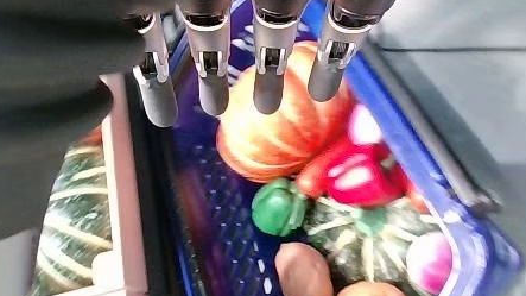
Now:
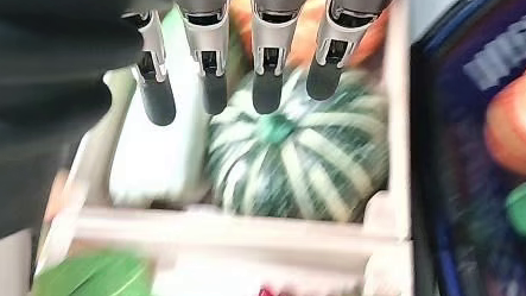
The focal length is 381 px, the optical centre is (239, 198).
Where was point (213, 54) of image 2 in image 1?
on the gripper
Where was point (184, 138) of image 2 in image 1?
out of view
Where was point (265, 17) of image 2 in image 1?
on the gripper
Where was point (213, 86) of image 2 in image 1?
on the gripper
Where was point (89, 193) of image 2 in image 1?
out of view
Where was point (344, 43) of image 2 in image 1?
on the gripper
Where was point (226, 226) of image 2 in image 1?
out of view
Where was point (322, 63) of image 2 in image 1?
on the gripper
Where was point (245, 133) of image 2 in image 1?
out of view
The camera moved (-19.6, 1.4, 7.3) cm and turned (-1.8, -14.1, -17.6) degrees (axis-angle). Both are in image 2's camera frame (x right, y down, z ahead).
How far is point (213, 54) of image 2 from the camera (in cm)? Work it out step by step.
Same point in image 1: it moves with the camera, so can't triangulate
Depth ≈ 15.5 cm
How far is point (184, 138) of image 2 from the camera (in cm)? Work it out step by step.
Same point in image 1: out of view, so can't triangulate
Depth ≈ 46.6 cm
